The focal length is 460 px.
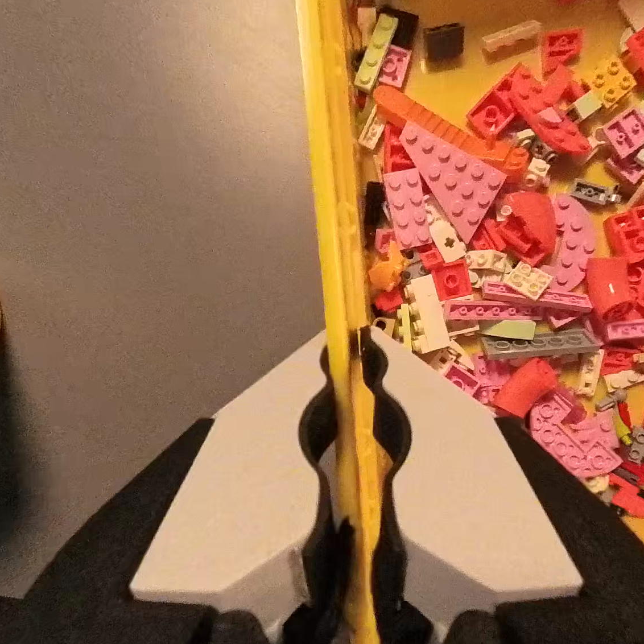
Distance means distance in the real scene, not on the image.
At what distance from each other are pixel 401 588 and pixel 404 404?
39 mm

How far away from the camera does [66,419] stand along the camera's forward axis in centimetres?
23.2

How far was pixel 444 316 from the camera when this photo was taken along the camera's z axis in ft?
0.66

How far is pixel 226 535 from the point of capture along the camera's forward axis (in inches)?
2.72

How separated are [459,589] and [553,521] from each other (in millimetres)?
20

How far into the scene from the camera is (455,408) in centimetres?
9.6

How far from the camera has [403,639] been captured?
16.6 cm

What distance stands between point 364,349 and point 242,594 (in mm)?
84

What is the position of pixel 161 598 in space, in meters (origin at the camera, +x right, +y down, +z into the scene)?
(-0.022, 0.039, 0.061)

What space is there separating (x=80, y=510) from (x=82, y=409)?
51mm

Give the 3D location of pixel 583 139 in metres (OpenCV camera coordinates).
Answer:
(0.112, -0.075, 0.197)

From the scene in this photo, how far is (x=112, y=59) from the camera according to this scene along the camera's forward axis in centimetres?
23.8

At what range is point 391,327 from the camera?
8.02 inches

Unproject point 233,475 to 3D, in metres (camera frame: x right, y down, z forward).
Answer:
(-0.015, 0.028, 0.081)

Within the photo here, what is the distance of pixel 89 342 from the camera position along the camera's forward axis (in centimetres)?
23.3

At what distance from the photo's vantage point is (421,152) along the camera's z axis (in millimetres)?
206
